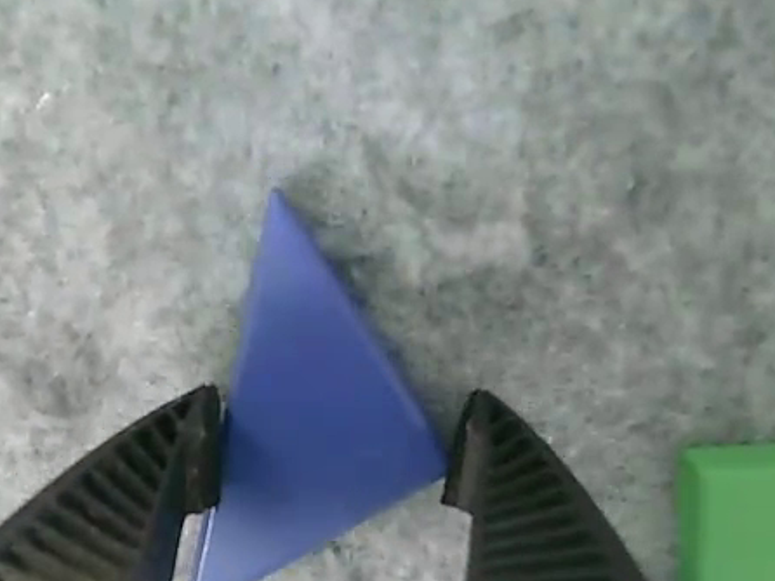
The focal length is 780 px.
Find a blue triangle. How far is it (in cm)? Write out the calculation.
Location: (304, 367)
Edge pixels: (228, 403), (438, 444)
Span in the image = sqrt((438 - 228)**2 + (444 - 403)**2) = 214 px
Actual span ~ 3.1 cm
Distance from the camera = focal length * actual span / span in the image = 780 * 3.1 / 214 = 11.3 cm
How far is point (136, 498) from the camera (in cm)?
9.9
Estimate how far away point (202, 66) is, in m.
0.11
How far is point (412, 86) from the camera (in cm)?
10.7
